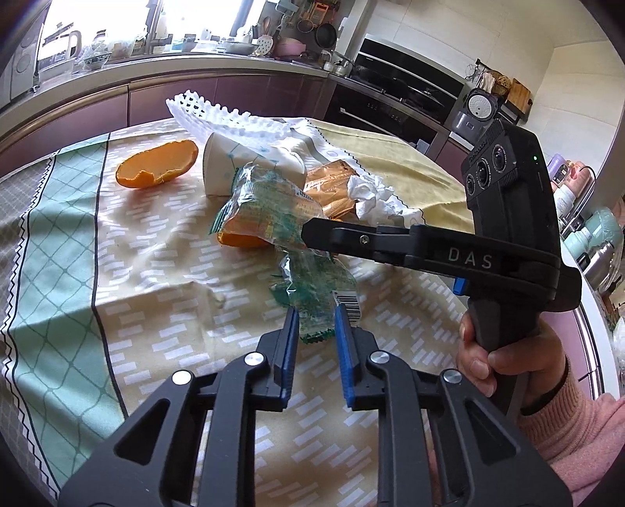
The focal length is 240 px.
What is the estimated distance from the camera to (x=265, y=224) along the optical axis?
0.14 meters

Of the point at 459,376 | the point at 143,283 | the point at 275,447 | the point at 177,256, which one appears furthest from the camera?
the point at 177,256

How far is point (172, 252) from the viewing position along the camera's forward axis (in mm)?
141

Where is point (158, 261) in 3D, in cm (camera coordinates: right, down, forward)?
(-10.0, 0.7, 13.2)

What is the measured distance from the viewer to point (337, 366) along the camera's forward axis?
0.13m

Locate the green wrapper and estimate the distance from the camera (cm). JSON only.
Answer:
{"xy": [313, 288], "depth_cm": 13.3}

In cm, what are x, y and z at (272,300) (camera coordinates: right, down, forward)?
(-2.6, 3.1, 14.8)

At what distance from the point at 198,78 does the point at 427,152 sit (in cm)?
142.3

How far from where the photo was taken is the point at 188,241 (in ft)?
0.51

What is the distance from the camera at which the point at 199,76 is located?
0.54 m

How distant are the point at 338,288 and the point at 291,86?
1.31 meters

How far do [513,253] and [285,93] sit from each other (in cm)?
130.5

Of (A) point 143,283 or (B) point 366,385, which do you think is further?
(A) point 143,283

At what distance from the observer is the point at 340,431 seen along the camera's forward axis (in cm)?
10.0

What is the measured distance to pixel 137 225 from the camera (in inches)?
5.82

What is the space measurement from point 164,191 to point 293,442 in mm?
213

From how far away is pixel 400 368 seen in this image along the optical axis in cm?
6.9

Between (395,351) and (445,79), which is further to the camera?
(445,79)
